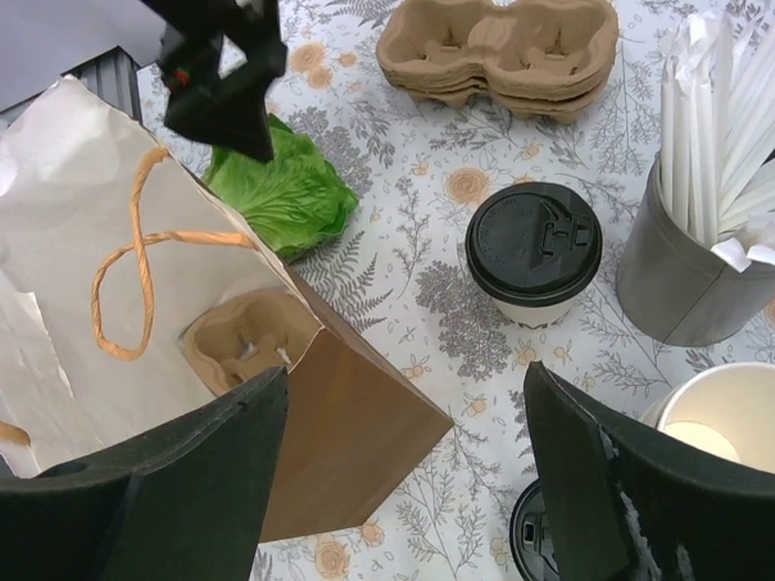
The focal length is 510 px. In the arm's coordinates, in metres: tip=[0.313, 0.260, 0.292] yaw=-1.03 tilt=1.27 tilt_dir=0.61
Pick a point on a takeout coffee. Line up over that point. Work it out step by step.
Takeout coffee: pixel (533, 250)
Where the gripper would land: (488, 465)
Error right in the picture: about 0.046 m
Error up in the picture: about 0.121 m
Picture right, in the arm's axes = (cos(yaw), sin(yaw)) = (cos(-1.03), sin(-1.03)) = (0.515, -0.857)
Picture up, in the arm's axes = (-sin(yaw), cos(yaw)) = (0.857, 0.515)
Move = error right * picture right + error up * picture up = 0.046 * (0.515, -0.857) + 0.121 * (0.857, 0.515) = (0.127, 0.023) m
Goal = tip + move = (0.313, 0.260) + (0.127, 0.023) = (0.440, 0.283) m
Length of the move = sqrt(0.127^2 + 0.023^2) = 0.129 m
Lined up already (within 0.02 m)? 0.129 >= 0.02, so no
